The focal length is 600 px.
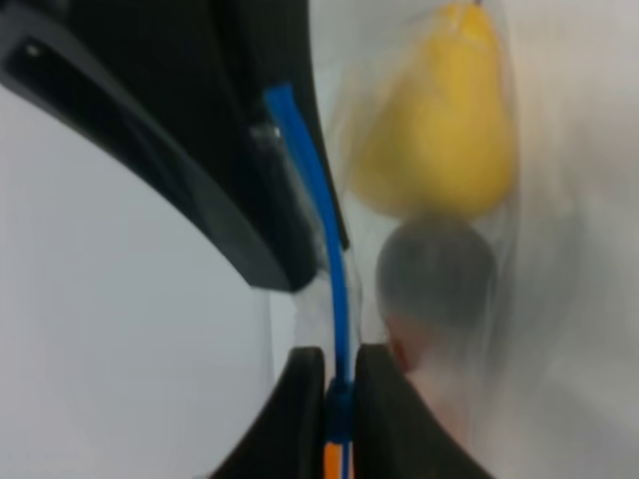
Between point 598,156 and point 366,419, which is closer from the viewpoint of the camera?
point 366,419

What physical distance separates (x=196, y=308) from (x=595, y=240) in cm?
31.7

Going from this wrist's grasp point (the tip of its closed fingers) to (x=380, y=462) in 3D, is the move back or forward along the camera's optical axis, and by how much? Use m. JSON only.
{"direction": "back", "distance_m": 0.036}

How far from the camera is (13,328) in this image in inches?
15.48

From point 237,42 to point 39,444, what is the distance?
41.8 centimetres

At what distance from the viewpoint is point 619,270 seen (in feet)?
0.60

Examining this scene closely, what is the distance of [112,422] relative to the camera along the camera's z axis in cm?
44.1

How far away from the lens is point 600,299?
0.625 ft

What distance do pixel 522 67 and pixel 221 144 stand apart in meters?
0.15

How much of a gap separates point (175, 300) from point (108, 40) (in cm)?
38.5

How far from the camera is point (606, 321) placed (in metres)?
0.19

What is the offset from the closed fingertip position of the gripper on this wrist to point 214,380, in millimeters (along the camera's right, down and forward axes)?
(-89, 77, 346)

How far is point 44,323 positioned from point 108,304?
41 mm

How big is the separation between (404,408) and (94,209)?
352 millimetres

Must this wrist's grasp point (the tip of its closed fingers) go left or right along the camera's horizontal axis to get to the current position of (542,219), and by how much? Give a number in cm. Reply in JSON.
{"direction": "right", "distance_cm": 6.9}

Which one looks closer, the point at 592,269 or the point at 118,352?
the point at 592,269

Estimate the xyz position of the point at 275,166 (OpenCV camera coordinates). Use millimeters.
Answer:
(-8, -12, 92)

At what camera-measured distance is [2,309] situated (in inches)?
15.26

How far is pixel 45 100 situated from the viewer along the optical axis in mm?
83

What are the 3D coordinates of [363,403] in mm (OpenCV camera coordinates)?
(6, 27, 101)

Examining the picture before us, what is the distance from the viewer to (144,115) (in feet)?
0.25

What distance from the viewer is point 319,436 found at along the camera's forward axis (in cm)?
10.0

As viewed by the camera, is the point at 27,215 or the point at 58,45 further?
the point at 27,215

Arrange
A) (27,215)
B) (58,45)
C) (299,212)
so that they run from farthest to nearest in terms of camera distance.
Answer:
(27,215) → (299,212) → (58,45)

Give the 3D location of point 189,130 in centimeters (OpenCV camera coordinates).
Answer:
(-1.8, -1.5, 8.0)

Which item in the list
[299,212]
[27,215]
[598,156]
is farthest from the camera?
[27,215]

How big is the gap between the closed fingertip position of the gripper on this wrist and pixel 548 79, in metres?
0.13
